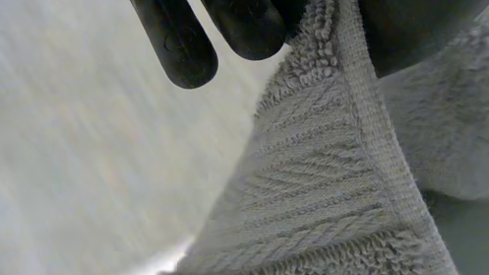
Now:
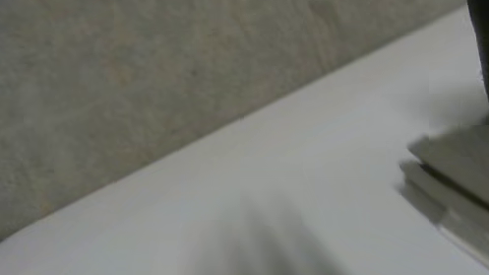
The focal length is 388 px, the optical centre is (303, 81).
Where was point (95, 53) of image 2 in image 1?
[91, 144]
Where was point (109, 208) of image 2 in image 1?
out of view
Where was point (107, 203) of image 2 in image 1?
out of view
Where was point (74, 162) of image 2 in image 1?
out of view
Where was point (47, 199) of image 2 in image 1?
out of view
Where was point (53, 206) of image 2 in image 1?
out of view
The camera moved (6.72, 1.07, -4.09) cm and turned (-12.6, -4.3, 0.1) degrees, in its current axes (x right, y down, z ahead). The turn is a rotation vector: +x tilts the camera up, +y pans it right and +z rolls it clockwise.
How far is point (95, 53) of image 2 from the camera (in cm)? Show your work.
Match in image 1: (91, 144)
Lens distortion: small
Corrected for the turn = (91, 144) rotated by (12.6, 4.3, -0.1) degrees = (130, 58)
Parallax in x = 130 - 95 = 35 px
Pixels from centre = 130 - 303 = -173 px
Depth = (focal length · move right - pixels from centre · move ahead) / parallax = (388 · 6.72 - (-173) · (-4.09)) / 35 = (2607.36 - 707.57) / 35 = 1899.79 / 35 = 54.3 cm
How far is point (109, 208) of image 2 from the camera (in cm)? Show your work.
Match in image 1: out of view, so can't triangulate
Depth ≈ 51.2 cm
